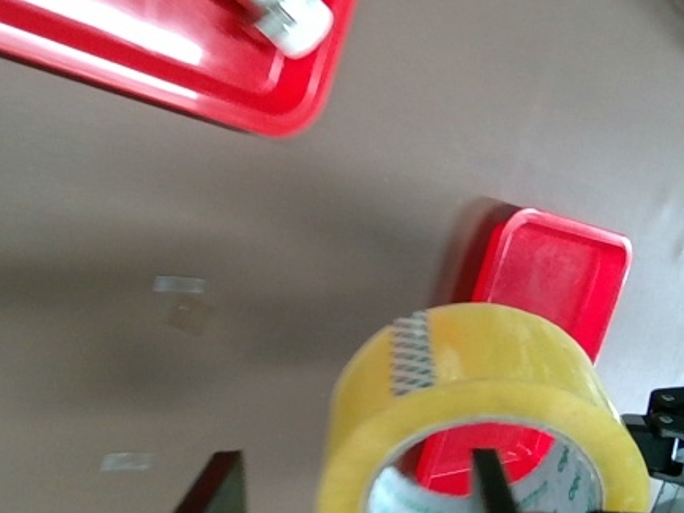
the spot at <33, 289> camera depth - 38 centimeters
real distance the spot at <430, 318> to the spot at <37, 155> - 24 centimeters
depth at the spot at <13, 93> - 34 centimeters
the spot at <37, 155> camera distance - 36 centimeters
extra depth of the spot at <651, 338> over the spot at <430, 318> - 65 centimeters
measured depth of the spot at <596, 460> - 24 centimeters
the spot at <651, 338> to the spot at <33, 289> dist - 88 centimeters
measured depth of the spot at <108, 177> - 38 centimeters
